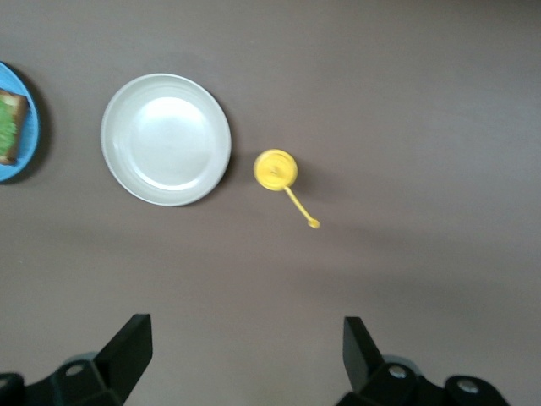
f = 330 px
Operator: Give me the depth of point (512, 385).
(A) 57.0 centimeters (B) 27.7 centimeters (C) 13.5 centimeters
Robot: (A)
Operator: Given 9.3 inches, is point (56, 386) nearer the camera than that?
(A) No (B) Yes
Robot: (B)
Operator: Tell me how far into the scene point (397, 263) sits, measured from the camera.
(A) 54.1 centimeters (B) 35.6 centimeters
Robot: (A)
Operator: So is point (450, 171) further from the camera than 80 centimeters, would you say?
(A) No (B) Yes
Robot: (A)
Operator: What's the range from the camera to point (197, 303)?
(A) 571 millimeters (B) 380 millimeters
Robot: (A)
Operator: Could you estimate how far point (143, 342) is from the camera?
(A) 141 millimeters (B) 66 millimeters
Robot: (A)
